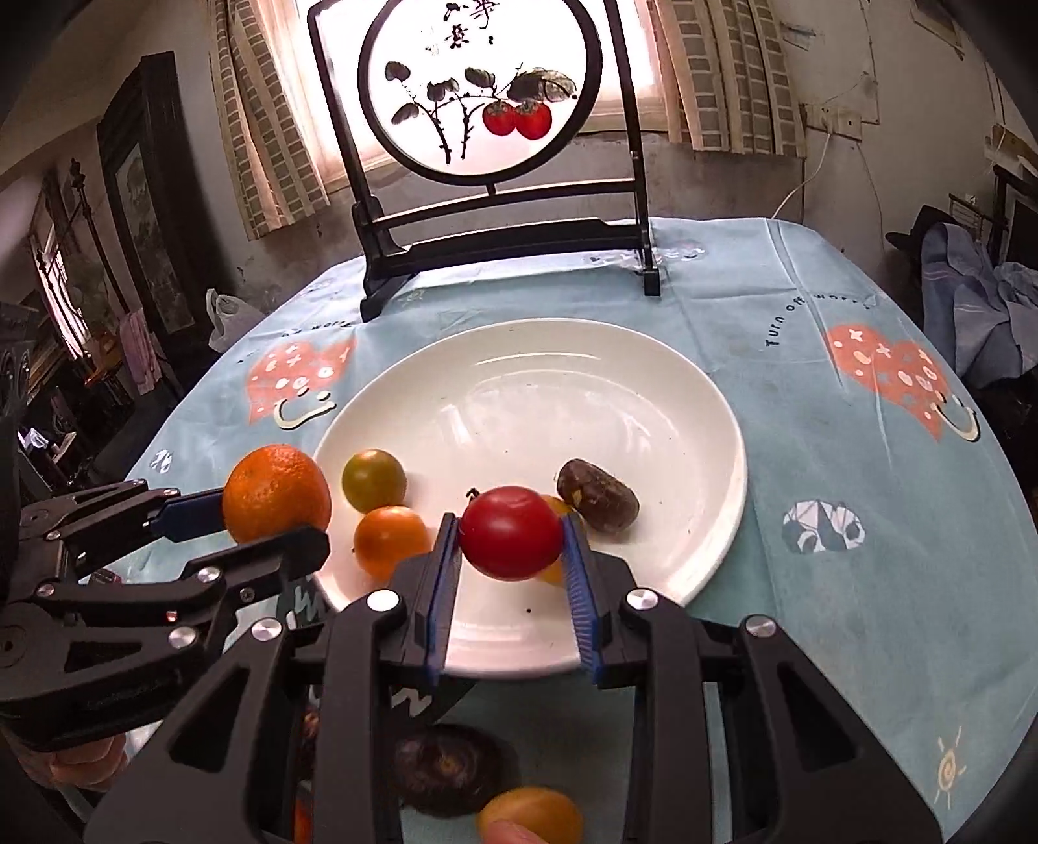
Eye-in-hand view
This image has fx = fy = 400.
Q: How wide does the red tomato @ column 511, row 533 measure, in centimetres? Answer in JSON.
A: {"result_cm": 3.1}
Q: Locate the green-yellow fruit and estimate the distance from the camera (centimetres). Answer in JSON.
A: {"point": [374, 479], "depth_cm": 21.3}
Q: Where in the image can you see a small orange fruit? Answer in JSON.
A: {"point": [391, 541]}
